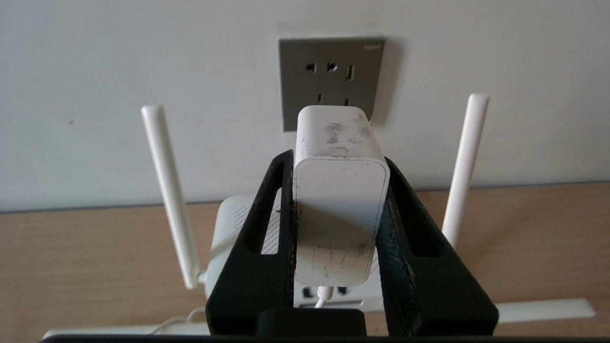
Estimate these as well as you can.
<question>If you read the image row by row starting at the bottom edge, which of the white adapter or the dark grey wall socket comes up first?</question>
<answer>the white adapter</answer>
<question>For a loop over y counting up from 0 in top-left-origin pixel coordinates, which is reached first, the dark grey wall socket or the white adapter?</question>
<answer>the dark grey wall socket</answer>
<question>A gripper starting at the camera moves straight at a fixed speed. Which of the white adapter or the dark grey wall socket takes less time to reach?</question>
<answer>the white adapter</answer>
